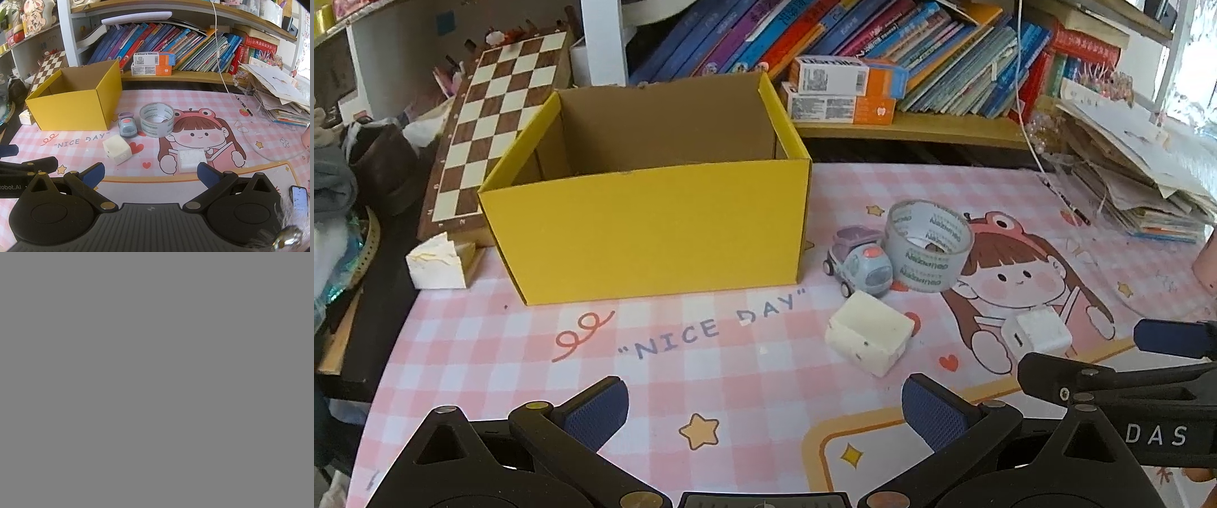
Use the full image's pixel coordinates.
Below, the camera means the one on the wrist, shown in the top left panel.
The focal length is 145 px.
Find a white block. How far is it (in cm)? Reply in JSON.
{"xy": [192, 161], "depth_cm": 25.3}
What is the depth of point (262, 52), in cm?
42.4
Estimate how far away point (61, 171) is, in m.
0.266
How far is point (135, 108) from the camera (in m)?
0.423
